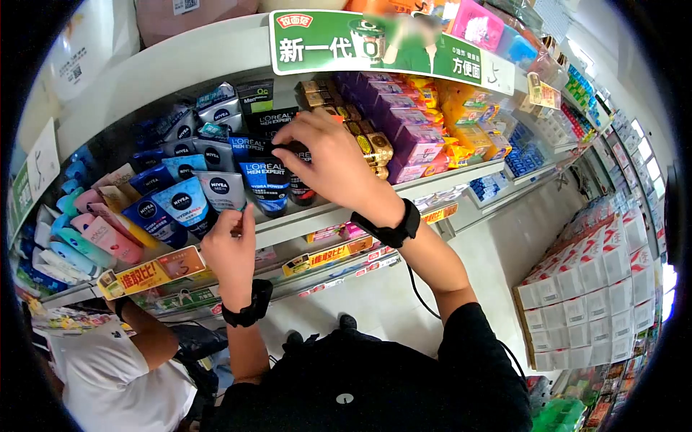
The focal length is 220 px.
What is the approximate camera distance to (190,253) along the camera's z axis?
299mm

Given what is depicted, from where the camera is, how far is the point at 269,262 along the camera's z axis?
0.612 m

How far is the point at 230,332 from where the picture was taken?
0.963 ft

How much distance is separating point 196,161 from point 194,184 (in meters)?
0.042

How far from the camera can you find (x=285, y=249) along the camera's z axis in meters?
0.642

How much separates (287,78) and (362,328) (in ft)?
5.003

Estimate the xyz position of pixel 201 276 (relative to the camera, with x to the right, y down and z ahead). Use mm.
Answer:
(-424, 178, 534)

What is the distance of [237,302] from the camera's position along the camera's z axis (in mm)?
271

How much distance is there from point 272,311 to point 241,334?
103.1cm

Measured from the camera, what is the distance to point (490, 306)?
139.5cm

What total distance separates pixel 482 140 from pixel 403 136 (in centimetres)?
33.8

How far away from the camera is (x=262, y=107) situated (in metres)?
0.357

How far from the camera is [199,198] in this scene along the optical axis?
0.863 ft

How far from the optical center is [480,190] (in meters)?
1.402

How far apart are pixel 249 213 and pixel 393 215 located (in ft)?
0.641

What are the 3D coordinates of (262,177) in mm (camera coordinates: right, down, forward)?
(-116, -55, 294)

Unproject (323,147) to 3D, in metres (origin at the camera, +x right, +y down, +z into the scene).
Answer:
(-0.021, -0.068, 0.210)
